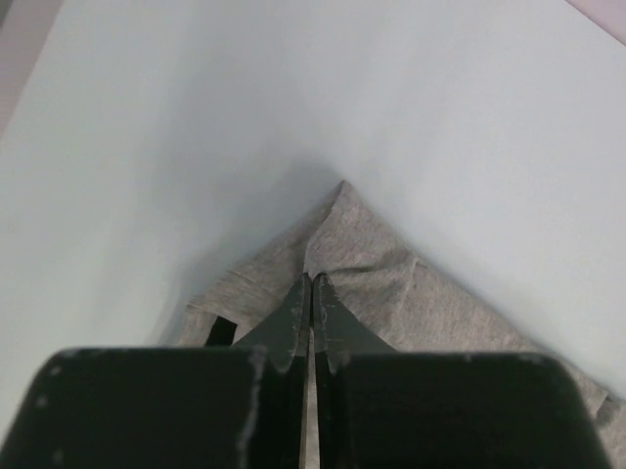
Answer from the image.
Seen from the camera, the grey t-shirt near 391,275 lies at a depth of 7.0 inches.
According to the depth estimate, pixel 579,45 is 7.7 inches from the camera.
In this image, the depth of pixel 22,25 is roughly 6.5 inches.
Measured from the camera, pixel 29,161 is 6.4 inches away.
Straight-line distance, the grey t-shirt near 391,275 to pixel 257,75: 4.3 inches.
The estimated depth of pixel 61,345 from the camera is 6.8 inches.
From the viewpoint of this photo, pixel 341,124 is 7.1 inches away.
